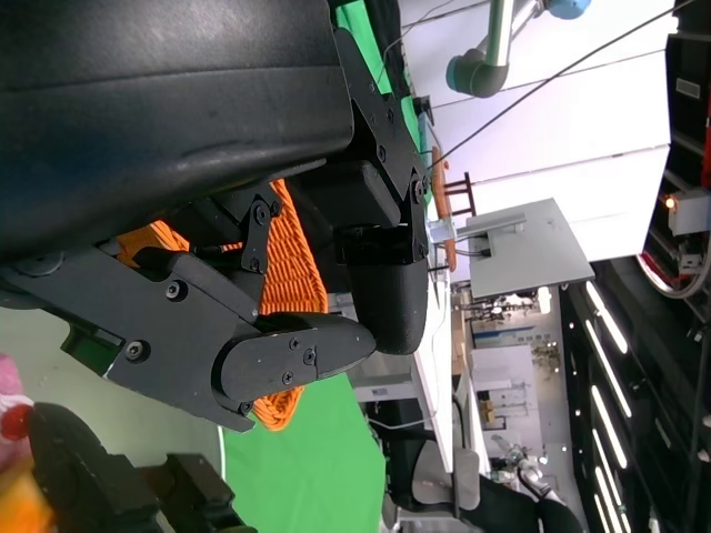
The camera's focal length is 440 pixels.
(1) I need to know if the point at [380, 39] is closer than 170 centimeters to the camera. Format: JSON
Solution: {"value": true}
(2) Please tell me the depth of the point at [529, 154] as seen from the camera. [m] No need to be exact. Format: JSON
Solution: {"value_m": 1.92}
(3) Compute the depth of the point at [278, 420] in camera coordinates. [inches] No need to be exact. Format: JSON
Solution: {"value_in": 14}
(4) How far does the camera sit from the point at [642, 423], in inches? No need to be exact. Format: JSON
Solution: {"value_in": 183}
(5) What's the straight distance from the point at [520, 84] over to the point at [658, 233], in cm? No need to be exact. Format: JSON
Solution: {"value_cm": 315}
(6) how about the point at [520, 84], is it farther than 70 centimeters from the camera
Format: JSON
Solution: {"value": true}
